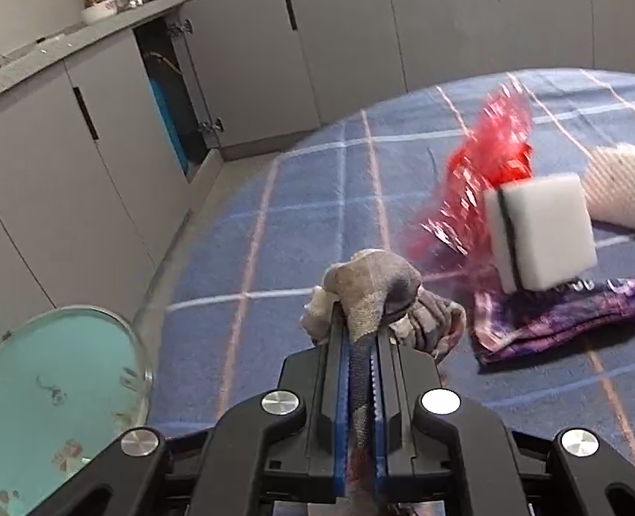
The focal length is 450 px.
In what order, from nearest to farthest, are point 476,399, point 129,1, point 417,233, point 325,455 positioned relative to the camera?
point 325,455
point 476,399
point 417,233
point 129,1

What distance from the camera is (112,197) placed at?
3.698 feet

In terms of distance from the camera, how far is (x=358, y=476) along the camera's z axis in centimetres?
9.4

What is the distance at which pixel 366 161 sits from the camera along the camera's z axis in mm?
387

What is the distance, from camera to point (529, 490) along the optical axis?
6.7 centimetres

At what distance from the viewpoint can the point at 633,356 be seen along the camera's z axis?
0.178 metres

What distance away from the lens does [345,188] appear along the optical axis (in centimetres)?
36.0

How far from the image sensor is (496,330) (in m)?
0.210

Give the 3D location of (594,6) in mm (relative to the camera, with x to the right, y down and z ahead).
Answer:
(1166, -1041, 1416)

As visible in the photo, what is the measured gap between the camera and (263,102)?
1831mm

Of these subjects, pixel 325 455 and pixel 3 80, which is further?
pixel 3 80

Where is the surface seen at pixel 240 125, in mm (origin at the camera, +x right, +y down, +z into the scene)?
(-345, -573, 1903)

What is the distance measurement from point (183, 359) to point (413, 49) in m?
1.718

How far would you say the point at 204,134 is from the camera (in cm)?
193.6

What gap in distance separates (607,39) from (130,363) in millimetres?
2100

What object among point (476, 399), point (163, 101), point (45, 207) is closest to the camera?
point (476, 399)

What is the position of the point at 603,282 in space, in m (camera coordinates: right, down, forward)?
(0.163, 0.018, 0.223)

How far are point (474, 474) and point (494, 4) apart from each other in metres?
1.879

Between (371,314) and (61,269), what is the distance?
3.249 ft

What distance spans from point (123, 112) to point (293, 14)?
2.657ft

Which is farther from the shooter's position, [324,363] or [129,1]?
[129,1]

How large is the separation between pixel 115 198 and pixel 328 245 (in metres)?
1.014

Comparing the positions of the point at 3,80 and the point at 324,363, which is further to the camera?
the point at 3,80
